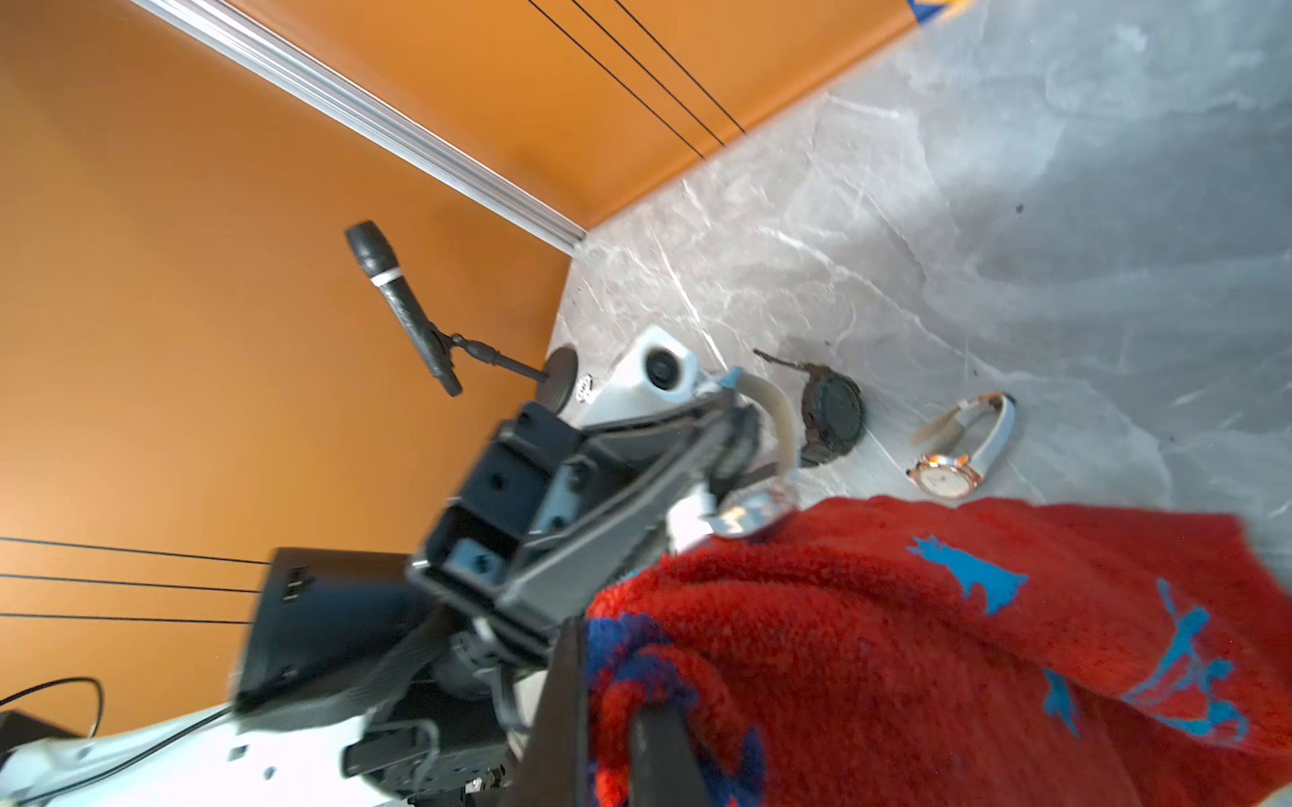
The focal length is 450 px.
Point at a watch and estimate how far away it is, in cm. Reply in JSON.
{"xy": [949, 475], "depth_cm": 26.1}
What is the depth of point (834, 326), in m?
0.370
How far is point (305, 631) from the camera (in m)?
0.166
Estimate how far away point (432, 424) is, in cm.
74.8
